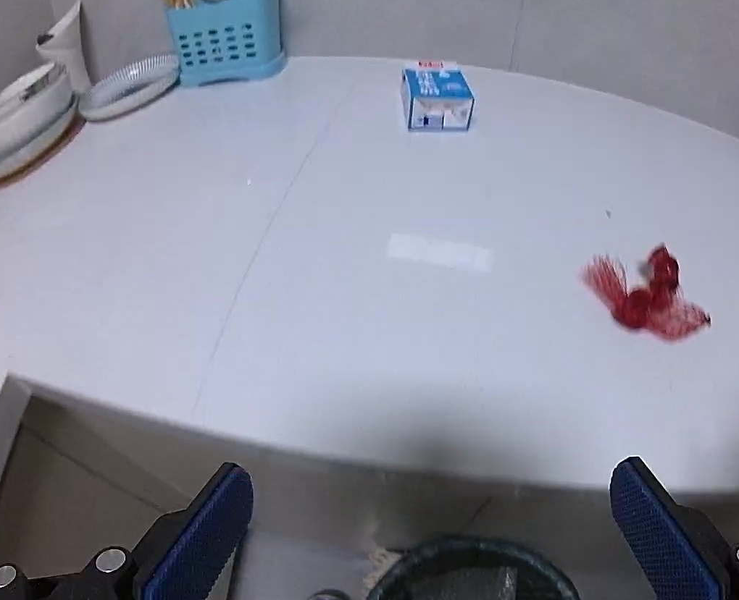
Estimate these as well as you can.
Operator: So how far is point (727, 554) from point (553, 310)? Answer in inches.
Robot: 10.0 inches
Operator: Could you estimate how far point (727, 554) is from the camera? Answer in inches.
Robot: 2.0 inches
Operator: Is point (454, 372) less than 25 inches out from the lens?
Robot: yes
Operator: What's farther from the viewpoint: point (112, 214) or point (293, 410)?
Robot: point (112, 214)
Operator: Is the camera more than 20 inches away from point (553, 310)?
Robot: no
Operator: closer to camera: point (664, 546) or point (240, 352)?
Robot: point (664, 546)
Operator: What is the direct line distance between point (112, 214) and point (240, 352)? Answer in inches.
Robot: 9.6 inches
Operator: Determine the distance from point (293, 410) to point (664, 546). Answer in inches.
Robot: 8.7 inches
